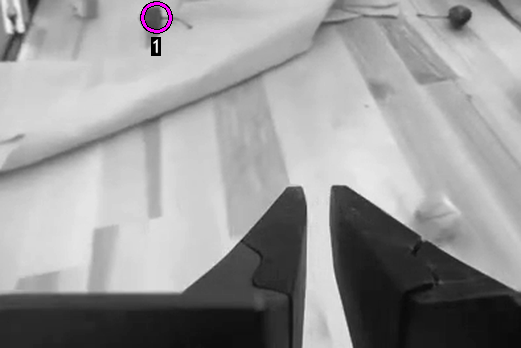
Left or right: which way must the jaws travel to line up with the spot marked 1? Left
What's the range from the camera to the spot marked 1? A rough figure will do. Approx. 434 millimeters
